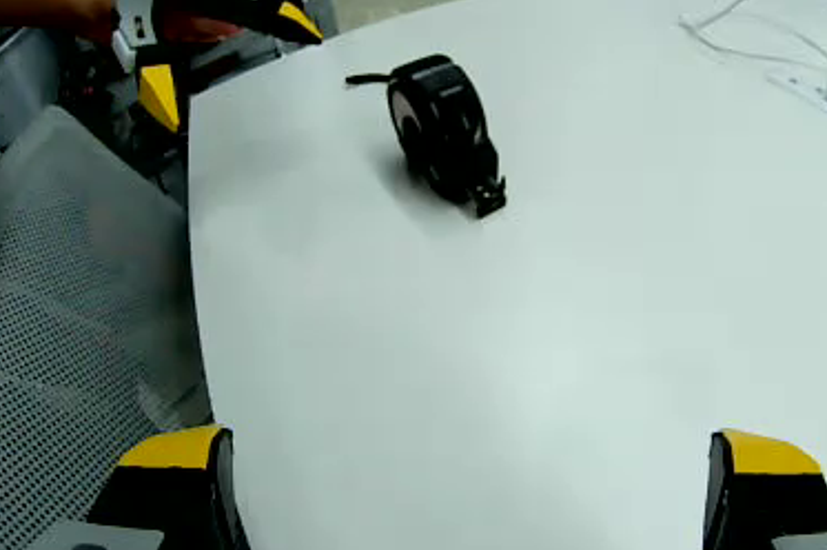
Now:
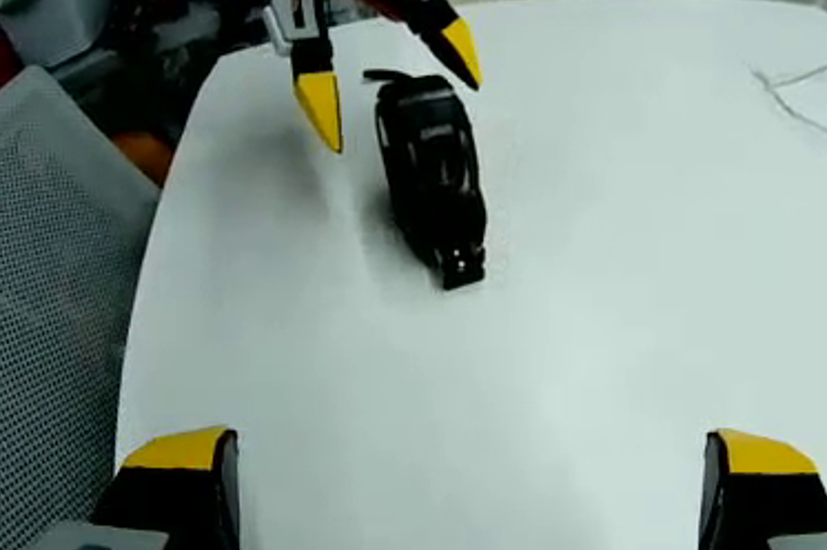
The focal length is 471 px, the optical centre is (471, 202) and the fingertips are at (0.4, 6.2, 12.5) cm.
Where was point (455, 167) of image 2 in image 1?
[471, 116]
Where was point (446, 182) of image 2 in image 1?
[467, 127]
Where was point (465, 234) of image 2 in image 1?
[483, 174]
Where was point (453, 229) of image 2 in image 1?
[472, 172]
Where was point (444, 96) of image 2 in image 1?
[448, 66]
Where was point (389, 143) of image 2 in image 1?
[411, 110]
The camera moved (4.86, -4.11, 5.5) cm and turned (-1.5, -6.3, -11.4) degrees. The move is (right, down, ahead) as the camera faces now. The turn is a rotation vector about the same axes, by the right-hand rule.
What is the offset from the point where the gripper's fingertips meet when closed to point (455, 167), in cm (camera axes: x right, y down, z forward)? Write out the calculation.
Same point in image 1: (471, 116)
Lens distortion: small
Corrected for the turn = (471, 116) rotated by (1.5, 6.3, 11.4) degrees = (541, 109)
Shift in x = 541 − 455 = 86 px
Pixels from centre = 541 − 471 = 70 px
Depth = (focal length × move right − pixels from centre × move ahead) / shift = (471 × 4.86 − 70 × 5.5) / 86 = (2289.06 − 385) / 86 = 1904.06 / 86 = 22.1 cm
Right of the camera = (x − centre x) × depth / focal length = (455 − 471) × 22.1 / 471 = -0.8 cm
Down from the camera = (y − centre y) × depth / focal length = (167 − 202) × 22.1 / 471 = -1.6 cm
Offset = (right, down, depth) − fingertips = (-0.8, -1.6, 22.1) − (0.4, 6.2, 12.5) = (-1.2, -7.8, 9.6) cm
If I closed now, would that point be between the fingertips? no
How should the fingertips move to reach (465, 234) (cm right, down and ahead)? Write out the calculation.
Same point in image 1: (483, 174)
Lens distortion: small
Corrected for the turn = (483, 174) rotated by (1.5, 6.3, 11.4) degrees = (542, 169)
Shift in x = 542 − 465 = 77 px
Pixels from centre = 542 − 471 = 71 px
Depth = (focal length × move right − pixels from centre × move ahead) / shift = (471 × 4.86 − 71 × 5.5) / 77 = (2289.06 − 390.5) / 77 = 1898.56 / 77 = 24.7 cm
Right of the camera = (x − centre x) × depth / focal length = (465 − 471) × 24.7 / 471 = -0.3 cm
Down from the camera = (y − centre y) × depth / focal length = (234 − 202) × 24.7 / 471 = 1.7 cm
Offset = (right, down, depth) − fingertips = (-0.3, 1.7, 24.7) − (0.4, 6.2, 12.5) = (-0.7, -4.5, 12.2) cm
If I closed now, would that point be between the fingertips? no
